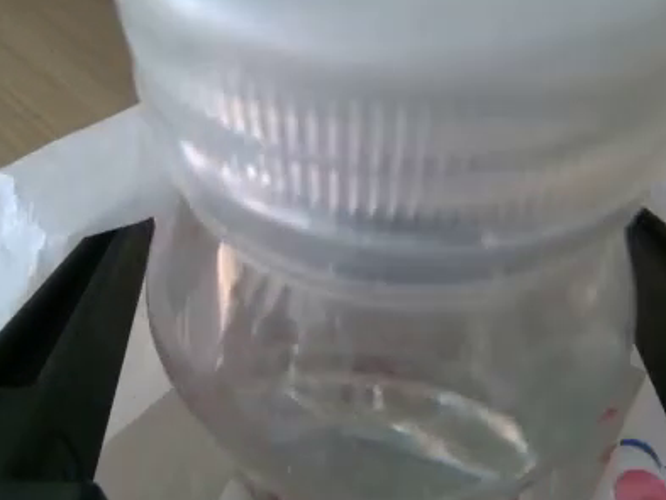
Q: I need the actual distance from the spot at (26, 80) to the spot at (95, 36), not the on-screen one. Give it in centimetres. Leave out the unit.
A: 5.5
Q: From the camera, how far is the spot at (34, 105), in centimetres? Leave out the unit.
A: 31.7
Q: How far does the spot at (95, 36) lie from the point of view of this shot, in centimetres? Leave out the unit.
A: 35.8
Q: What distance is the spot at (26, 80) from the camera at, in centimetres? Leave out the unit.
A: 33.3
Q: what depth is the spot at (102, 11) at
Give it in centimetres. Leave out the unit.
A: 37.6
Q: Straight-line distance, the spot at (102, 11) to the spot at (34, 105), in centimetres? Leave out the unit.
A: 10.2
